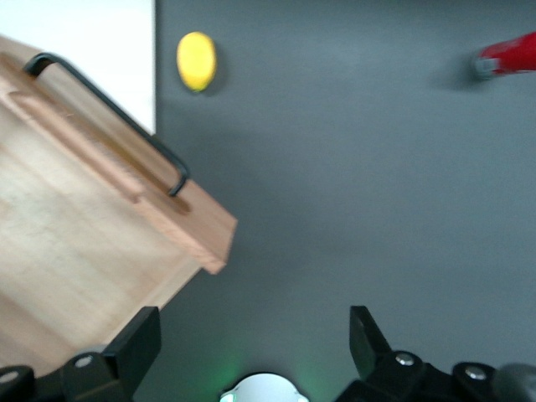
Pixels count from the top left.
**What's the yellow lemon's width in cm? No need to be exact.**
approximately 6 centimeters

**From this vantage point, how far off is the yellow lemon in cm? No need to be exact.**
approximately 48 centimeters

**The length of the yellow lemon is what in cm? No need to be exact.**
approximately 9 centimeters

